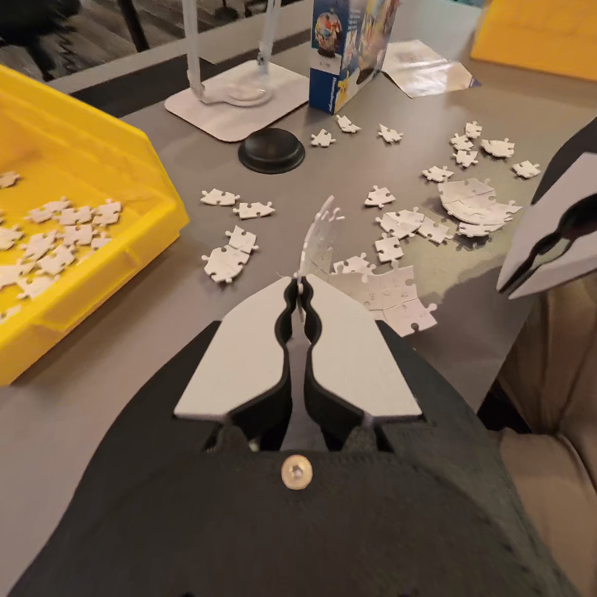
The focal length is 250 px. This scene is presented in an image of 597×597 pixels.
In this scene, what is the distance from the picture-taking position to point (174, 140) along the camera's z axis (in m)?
0.354

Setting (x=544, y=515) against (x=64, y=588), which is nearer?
(x=64, y=588)

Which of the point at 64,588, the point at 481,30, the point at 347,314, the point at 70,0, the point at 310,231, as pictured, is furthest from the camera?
the point at 70,0

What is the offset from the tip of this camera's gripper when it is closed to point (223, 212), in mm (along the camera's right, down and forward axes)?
(-88, -89, 148)

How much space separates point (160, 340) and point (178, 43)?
633 mm

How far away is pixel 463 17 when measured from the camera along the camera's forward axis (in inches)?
24.15

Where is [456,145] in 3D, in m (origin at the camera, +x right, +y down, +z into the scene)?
(0.227, -0.219, 0.359)

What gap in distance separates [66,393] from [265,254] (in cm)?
20.2

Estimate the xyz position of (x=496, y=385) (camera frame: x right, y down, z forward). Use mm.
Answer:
(260, 114, 328)

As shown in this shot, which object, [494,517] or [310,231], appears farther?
[310,231]

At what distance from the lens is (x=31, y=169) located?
1.028ft

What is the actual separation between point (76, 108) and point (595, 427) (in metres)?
0.553

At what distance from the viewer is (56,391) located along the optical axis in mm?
197

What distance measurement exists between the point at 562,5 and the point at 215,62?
1.925ft

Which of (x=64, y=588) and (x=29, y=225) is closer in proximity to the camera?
(x=64, y=588)

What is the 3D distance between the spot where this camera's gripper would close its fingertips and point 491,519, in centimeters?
11.5

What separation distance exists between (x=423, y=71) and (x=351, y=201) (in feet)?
1.281

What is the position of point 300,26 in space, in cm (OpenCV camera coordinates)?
(0.5, -61.2, 56.3)

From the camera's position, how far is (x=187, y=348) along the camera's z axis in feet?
0.271

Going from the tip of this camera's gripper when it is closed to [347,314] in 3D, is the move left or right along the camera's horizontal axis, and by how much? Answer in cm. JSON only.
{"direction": "right", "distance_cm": 1.9}

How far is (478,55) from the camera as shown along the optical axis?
49.3 cm

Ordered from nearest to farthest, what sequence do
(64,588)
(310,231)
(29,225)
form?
(64,588), (310,231), (29,225)

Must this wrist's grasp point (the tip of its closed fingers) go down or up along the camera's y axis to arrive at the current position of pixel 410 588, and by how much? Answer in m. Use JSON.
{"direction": "down", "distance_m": 0.052}

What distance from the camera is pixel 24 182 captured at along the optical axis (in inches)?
11.90

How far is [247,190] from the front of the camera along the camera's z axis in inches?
12.20

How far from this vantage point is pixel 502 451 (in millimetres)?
242

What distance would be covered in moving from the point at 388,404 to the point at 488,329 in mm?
223
